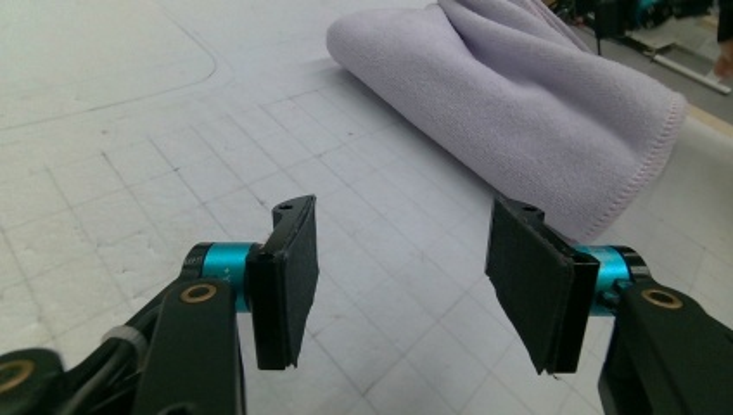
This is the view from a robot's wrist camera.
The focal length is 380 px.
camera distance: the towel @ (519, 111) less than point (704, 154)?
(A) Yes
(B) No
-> A
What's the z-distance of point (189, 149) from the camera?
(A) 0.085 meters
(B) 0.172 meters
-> B
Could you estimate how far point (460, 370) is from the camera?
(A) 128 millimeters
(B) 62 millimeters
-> A
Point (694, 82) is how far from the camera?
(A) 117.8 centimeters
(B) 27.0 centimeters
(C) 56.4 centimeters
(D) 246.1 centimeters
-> D
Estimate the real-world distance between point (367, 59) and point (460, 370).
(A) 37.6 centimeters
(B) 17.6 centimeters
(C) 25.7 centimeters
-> B
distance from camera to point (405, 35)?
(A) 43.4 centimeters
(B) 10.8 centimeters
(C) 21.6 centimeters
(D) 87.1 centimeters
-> C
